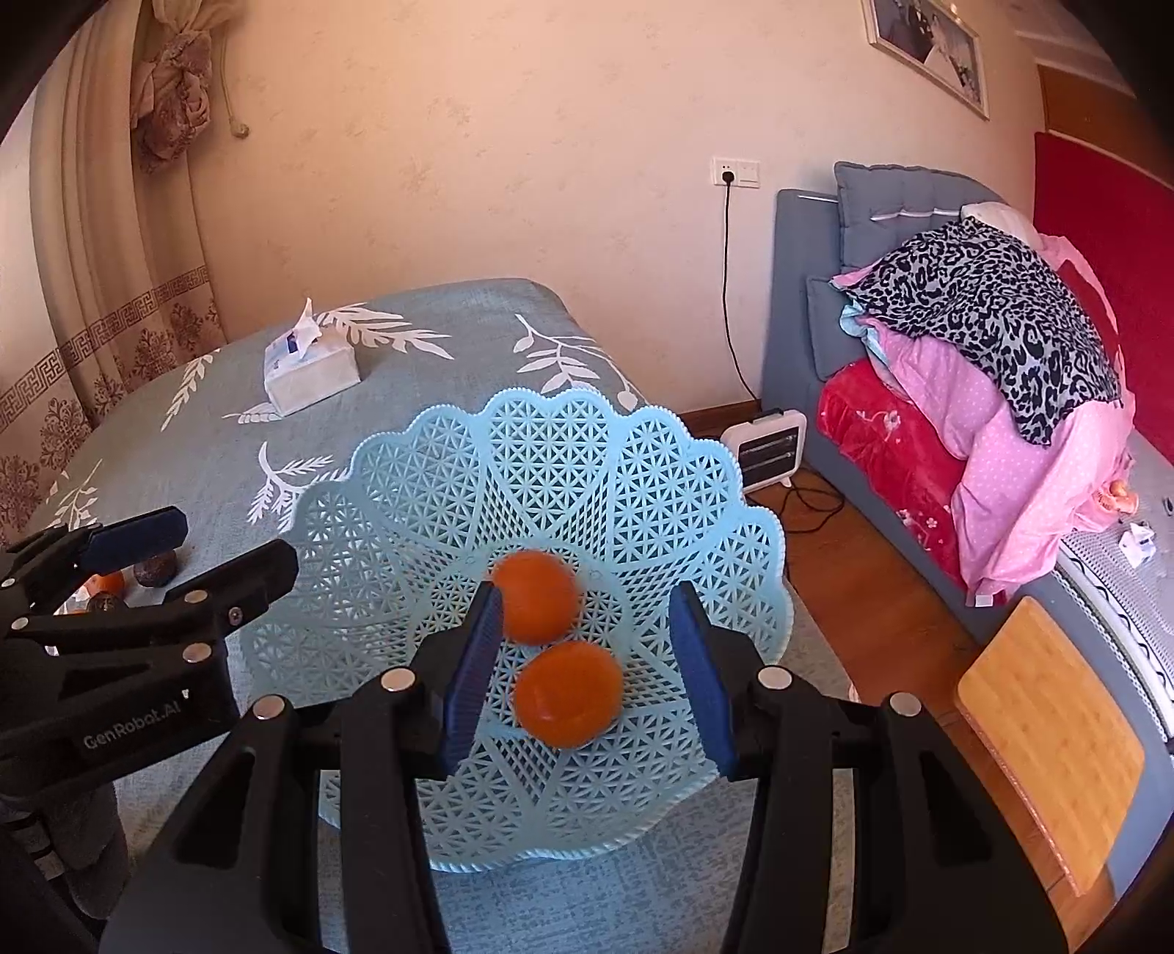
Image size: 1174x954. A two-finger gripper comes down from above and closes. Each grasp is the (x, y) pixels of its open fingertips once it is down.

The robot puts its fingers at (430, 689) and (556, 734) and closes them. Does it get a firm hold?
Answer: No

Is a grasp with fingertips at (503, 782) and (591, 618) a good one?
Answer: No

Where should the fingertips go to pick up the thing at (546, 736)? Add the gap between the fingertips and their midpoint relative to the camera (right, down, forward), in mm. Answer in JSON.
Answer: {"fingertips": [[491, 725], [649, 678]], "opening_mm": 62, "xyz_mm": [-4, 82, 153]}

